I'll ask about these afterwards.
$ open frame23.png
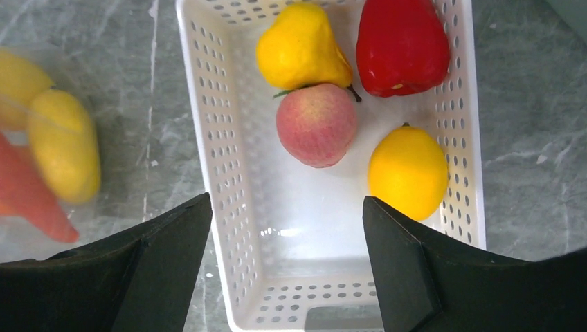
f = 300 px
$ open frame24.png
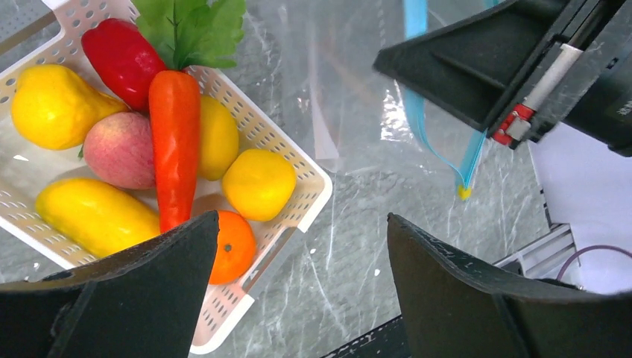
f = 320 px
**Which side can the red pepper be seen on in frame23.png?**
right

